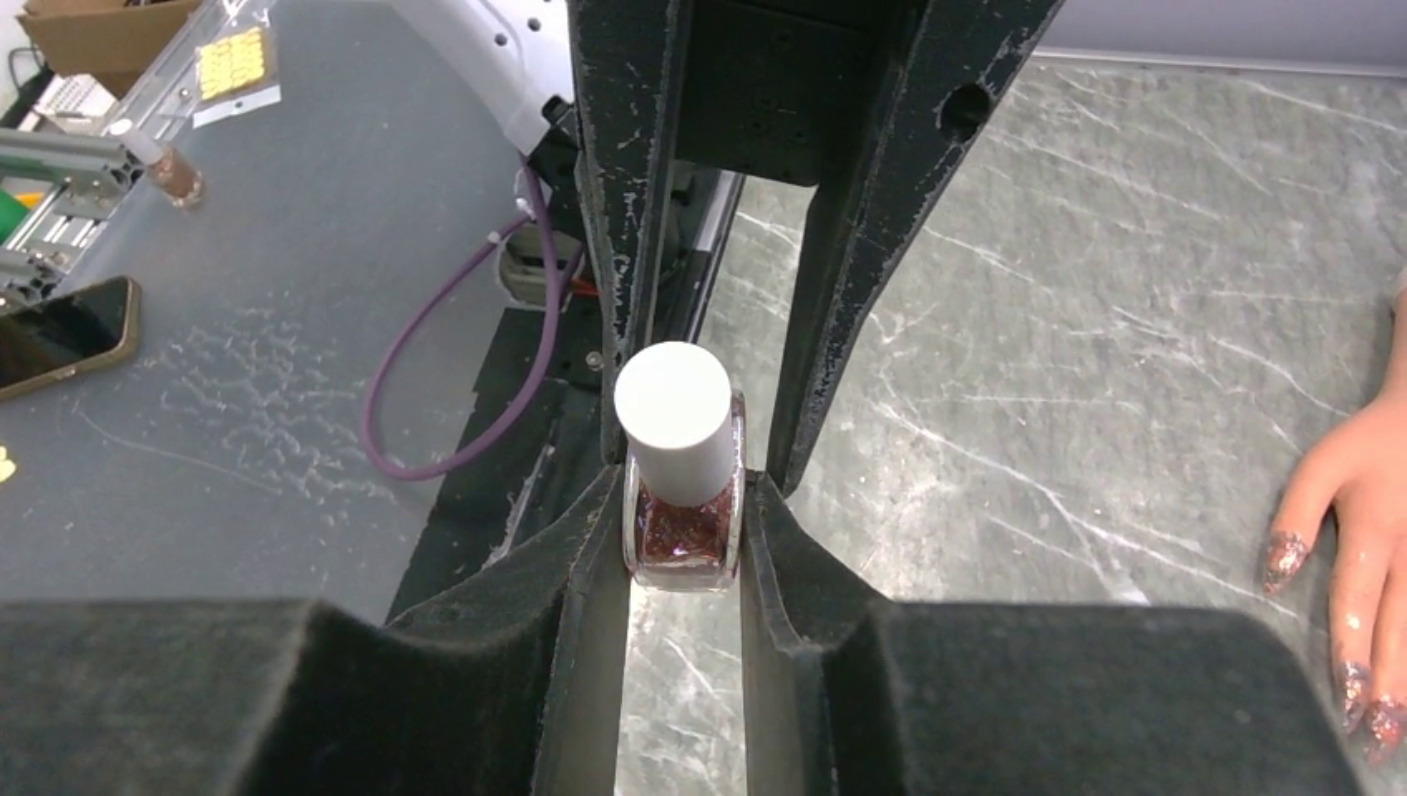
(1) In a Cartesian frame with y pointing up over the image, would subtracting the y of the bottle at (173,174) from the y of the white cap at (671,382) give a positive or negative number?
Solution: Negative.
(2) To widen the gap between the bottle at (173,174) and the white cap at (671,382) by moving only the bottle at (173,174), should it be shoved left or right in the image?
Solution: Left.
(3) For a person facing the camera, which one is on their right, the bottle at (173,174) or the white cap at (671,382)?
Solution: The bottle.
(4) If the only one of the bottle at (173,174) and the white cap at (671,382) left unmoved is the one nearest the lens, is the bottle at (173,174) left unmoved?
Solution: No.
